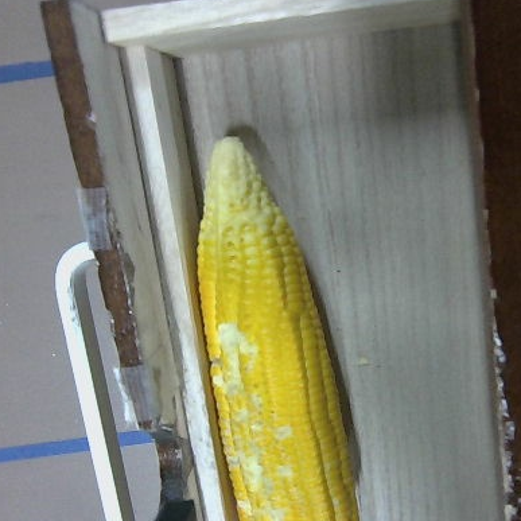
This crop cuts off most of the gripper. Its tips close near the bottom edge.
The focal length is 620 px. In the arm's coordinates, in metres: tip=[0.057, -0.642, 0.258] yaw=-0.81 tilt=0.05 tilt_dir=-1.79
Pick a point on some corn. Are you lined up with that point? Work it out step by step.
Corn: at (278, 419)
Where the gripper would land: (354, 359)
Offset right in the image ≈ -0.034 m
Offset up in the image ≈ -0.011 m
Image right, in the arm's axes = (cos(yaw), sin(yaw)) = (cos(-0.81), sin(-0.81)) = (0.689, -0.724)
Image up, in the arm's axes = (-sin(yaw), cos(yaw)) = (0.724, 0.689)
Move = offset right * image right + offset up * image up = -0.034 * (0.689, -0.724) + (-0.011) * (0.724, 0.689) = (-0.031, 0.017) m
Target = tip + move = (0.057, -0.642) + (-0.031, 0.017) = (0.026, -0.625) m
Length of the move = sqrt((-0.031)^2 + 0.017^2) = 0.035 m
Lined up (within 0.02 m)? 0.035 >= 0.02, so no
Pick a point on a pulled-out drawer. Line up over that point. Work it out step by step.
Pulled-out drawer: at (412, 229)
Where the gripper would land: (354, 359)
Offset right in the image ≈ 0.027 m
Offset up in the image ≈ 0.062 m
Image right, in the arm's axes = (cos(yaw), sin(yaw)) = (cos(-0.81), sin(-0.81)) = (0.689, -0.724)
Image up, in the arm's axes = (-sin(yaw), cos(yaw)) = (0.724, 0.689)
Move = offset right * image right + offset up * image up = 0.027 * (0.689, -0.724) + 0.062 * (0.724, 0.689) = (0.063, 0.023) m
Target = tip + move = (0.057, -0.642) + (0.063, 0.023) = (0.120, -0.619) m
Length of the move = sqrt(0.063^2 + 0.023^2) = 0.067 m
Already lined up (within 0.02 m)? 0.067 >= 0.02, so no
